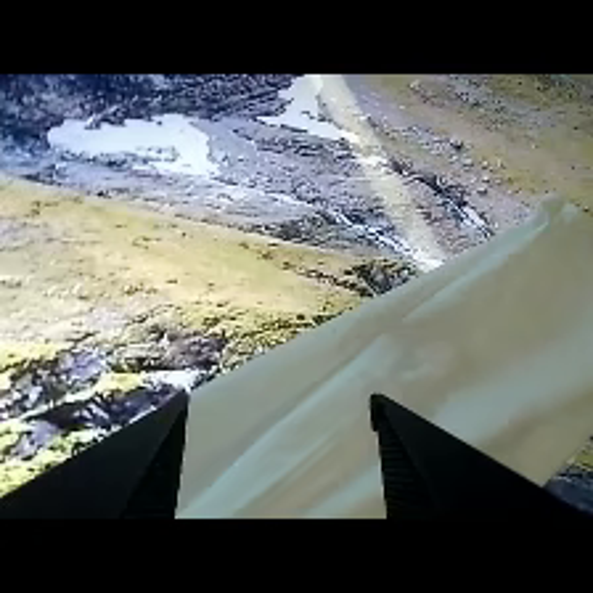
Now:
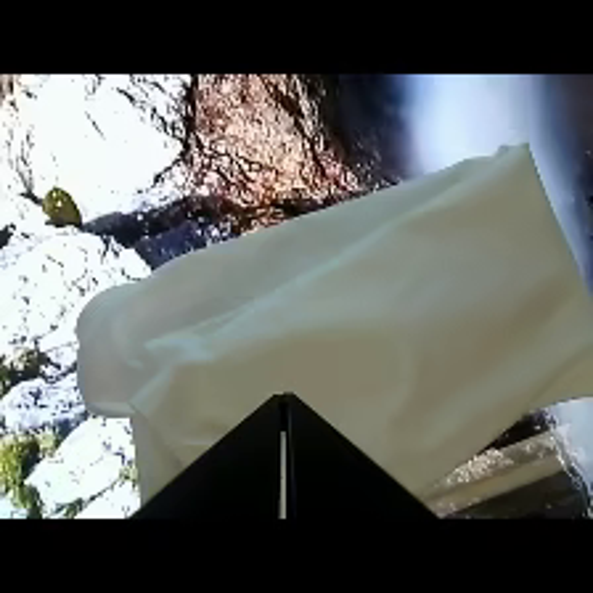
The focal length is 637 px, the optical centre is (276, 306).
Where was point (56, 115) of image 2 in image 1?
out of view
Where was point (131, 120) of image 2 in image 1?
out of view
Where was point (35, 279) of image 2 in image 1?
out of view
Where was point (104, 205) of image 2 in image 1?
out of view
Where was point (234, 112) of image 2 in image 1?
out of view
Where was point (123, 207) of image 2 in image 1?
out of view
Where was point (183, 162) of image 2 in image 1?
out of view
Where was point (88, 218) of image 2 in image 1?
out of view
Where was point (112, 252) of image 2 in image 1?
out of view
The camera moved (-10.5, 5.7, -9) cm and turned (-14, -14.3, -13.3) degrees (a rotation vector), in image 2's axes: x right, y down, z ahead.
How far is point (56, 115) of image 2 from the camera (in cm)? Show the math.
In image 1: out of view, so can't triangulate
Estimated depth ≈ 39.6 cm
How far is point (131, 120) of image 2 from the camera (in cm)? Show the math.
In image 1: out of view, so can't triangulate
Estimated depth ≈ 40.1 cm
